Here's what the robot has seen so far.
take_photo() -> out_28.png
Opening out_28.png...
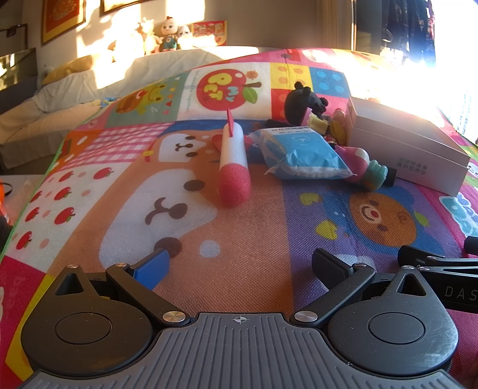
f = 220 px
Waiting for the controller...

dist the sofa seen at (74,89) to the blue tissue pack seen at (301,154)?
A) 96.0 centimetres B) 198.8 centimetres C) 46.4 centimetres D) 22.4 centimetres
B) 198.8 centimetres
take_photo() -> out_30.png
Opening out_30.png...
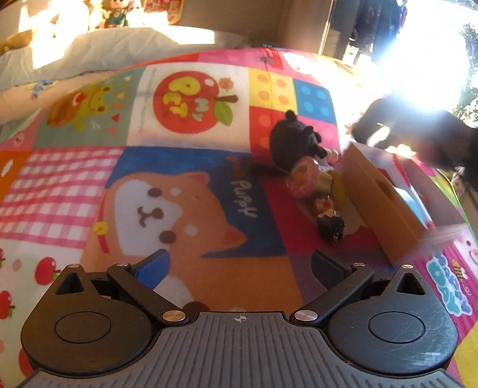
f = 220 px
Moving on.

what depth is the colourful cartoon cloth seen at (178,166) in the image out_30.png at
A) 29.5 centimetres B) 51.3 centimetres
A) 29.5 centimetres
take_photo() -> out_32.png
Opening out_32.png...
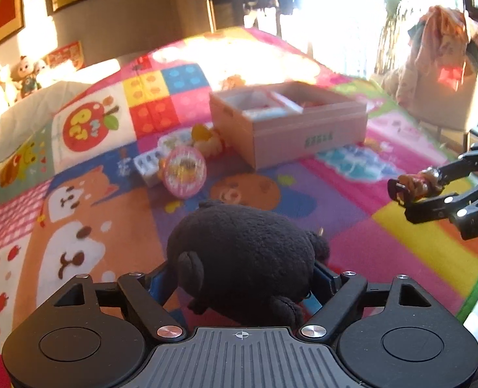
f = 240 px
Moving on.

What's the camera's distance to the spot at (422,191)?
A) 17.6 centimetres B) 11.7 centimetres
A) 17.6 centimetres
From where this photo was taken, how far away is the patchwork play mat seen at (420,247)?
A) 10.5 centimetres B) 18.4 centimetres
B) 18.4 centimetres
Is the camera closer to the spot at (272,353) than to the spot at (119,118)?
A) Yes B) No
A) Yes
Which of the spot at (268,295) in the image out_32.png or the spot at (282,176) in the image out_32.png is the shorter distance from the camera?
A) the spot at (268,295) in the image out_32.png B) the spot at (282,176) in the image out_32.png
A) the spot at (268,295) in the image out_32.png
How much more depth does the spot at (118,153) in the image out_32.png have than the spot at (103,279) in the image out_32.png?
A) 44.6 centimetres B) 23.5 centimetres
B) 23.5 centimetres
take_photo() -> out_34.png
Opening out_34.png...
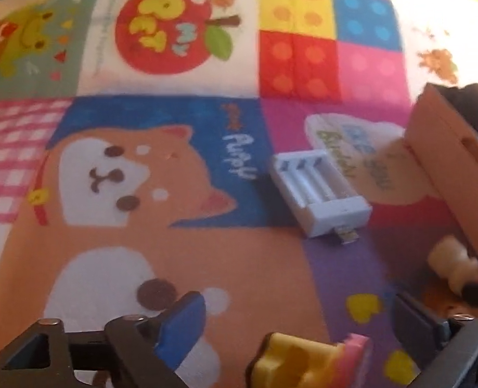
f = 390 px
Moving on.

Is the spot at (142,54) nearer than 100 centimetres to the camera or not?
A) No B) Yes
B) Yes
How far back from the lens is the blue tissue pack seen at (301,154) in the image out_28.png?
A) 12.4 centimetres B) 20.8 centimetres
B) 20.8 centimetres
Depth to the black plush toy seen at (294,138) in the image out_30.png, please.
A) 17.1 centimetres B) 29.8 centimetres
B) 29.8 centimetres
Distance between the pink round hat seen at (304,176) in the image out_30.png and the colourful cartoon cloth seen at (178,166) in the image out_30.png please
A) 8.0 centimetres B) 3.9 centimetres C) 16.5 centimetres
C) 16.5 centimetres
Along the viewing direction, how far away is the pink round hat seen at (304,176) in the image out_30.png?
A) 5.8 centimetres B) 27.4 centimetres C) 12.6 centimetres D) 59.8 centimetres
B) 27.4 centimetres
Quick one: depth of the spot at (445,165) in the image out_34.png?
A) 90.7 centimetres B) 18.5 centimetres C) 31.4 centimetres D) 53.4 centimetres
C) 31.4 centimetres
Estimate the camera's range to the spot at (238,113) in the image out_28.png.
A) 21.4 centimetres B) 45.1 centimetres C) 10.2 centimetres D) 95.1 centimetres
B) 45.1 centimetres
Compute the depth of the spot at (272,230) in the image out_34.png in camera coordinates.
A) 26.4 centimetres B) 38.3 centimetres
A) 26.4 centimetres
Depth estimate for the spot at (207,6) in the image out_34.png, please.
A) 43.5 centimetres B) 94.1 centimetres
A) 43.5 centimetres
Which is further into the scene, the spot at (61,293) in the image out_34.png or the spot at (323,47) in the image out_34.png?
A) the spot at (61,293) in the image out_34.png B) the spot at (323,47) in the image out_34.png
B) the spot at (323,47) in the image out_34.png
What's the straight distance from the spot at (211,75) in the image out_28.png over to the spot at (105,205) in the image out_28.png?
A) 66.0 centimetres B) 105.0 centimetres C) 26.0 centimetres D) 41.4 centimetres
D) 41.4 centimetres
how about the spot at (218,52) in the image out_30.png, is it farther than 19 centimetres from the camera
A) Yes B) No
A) Yes
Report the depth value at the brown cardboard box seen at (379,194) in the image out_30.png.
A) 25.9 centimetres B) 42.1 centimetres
A) 25.9 centimetres
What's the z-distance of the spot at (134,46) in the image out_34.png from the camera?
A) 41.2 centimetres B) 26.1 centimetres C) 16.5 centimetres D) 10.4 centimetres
A) 41.2 centimetres
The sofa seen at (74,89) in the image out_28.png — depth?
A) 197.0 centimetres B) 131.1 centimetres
B) 131.1 centimetres
